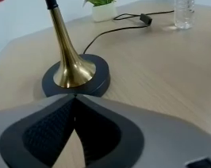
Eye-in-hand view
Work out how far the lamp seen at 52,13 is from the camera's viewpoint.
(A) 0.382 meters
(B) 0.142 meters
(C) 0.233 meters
B
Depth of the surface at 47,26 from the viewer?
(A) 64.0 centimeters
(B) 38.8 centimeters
A
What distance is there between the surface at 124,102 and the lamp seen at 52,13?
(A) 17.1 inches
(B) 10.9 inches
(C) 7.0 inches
C
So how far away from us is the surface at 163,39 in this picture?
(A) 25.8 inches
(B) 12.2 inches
B
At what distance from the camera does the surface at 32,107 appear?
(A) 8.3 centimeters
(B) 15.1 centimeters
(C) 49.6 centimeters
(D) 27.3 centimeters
A
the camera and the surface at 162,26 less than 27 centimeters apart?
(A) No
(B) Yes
A
